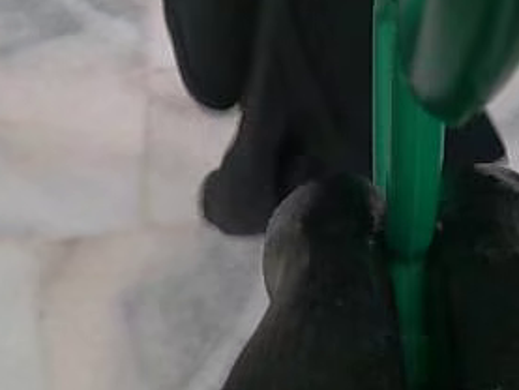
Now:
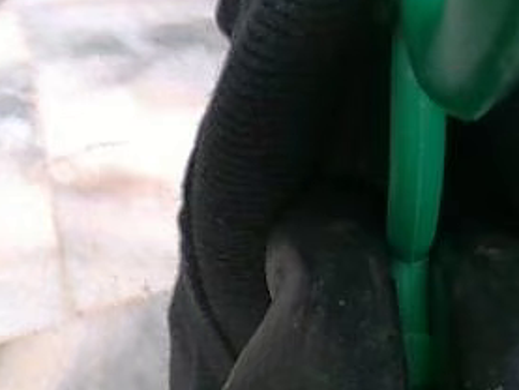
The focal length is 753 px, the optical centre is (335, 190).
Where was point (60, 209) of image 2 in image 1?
[153, 119]
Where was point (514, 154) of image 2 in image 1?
moved
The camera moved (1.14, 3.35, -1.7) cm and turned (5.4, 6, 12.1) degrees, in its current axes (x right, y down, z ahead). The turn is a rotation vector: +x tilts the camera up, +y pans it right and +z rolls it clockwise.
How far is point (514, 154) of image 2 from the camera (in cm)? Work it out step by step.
Same point in image 1: it moved, so can't triangulate
Depth by eye ≈ 8.1 cm
